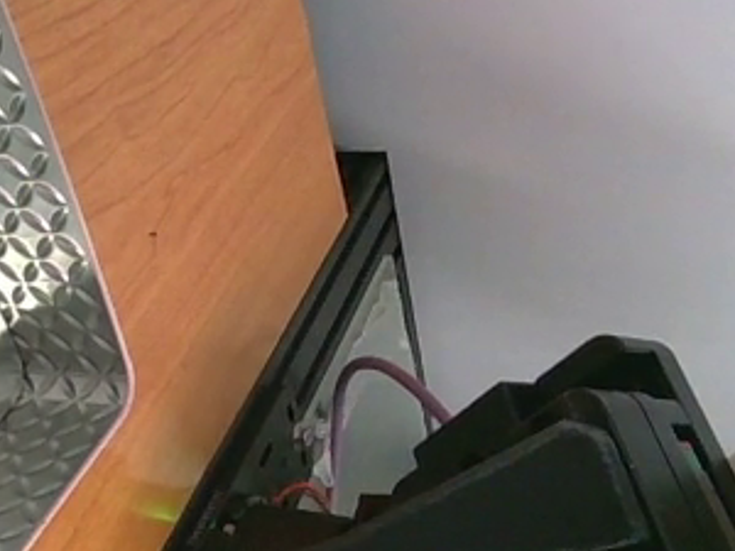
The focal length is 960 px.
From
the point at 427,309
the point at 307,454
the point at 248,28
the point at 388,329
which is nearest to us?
the point at 248,28

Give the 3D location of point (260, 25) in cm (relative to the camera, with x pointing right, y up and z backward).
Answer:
(-5.4, 12.3, -48.7)

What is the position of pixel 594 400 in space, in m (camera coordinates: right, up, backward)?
(0.033, -0.019, -0.147)

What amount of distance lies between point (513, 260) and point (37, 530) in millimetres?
484

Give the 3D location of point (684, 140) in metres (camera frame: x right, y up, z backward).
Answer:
(0.184, 0.077, -0.607)

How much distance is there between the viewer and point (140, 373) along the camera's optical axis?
15.28 inches

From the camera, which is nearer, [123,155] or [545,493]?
[545,493]

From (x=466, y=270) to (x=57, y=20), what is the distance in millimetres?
421

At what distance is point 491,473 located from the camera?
0.428 ft

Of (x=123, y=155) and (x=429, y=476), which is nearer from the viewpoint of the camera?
(x=429, y=476)

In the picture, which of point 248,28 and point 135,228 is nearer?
point 135,228

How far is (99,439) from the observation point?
28.1 centimetres

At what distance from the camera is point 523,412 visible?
0.175 meters

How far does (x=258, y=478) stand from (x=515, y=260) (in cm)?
28.8

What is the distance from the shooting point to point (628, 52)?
58.5 cm

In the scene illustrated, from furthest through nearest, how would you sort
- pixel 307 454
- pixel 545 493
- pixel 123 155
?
pixel 307 454, pixel 123 155, pixel 545 493

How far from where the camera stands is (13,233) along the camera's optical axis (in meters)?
0.281

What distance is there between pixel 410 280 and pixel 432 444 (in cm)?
53.2

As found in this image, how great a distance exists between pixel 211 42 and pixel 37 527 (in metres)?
0.258

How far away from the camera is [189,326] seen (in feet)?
1.398

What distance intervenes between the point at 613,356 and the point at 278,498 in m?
0.359

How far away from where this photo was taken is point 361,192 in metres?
0.636

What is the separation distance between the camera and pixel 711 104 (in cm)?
59.0
